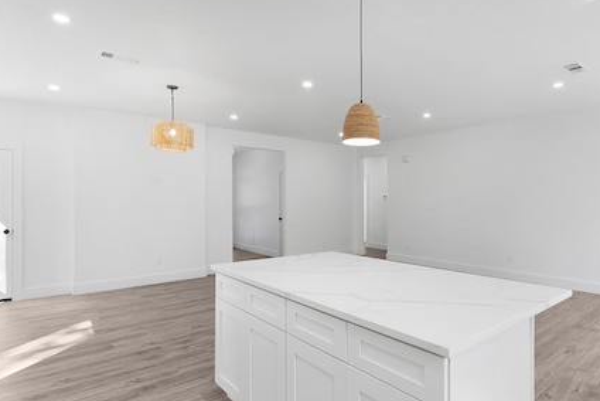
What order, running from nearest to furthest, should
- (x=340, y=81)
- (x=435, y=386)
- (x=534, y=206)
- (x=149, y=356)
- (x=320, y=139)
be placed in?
1. (x=435, y=386)
2. (x=149, y=356)
3. (x=340, y=81)
4. (x=534, y=206)
5. (x=320, y=139)

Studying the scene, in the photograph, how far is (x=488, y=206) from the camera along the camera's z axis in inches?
240

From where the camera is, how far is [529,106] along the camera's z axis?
4950 mm

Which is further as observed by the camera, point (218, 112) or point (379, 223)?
point (379, 223)

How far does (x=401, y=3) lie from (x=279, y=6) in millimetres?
879

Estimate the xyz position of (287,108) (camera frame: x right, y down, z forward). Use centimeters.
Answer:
(-12, -137, 561)

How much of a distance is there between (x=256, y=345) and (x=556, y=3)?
305 cm

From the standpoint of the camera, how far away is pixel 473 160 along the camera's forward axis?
6.35 meters

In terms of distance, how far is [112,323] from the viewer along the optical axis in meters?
4.31

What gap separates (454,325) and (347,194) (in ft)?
25.8

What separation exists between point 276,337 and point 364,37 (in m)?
2.54

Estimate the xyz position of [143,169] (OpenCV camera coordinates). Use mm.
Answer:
(-2435, -485, 6380)

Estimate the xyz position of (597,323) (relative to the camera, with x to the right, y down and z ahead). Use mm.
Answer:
(3261, 1345, 3437)

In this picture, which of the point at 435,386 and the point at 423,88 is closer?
the point at 435,386

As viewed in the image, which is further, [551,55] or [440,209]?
[440,209]

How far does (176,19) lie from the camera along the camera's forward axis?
3.06 meters

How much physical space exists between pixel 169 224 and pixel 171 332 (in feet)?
9.66

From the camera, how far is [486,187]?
20.1ft

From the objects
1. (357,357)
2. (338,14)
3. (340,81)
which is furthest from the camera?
(340,81)

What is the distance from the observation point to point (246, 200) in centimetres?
980

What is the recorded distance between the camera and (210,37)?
3337mm

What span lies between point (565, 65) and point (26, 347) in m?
5.90

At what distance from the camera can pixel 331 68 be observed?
12.7 feet
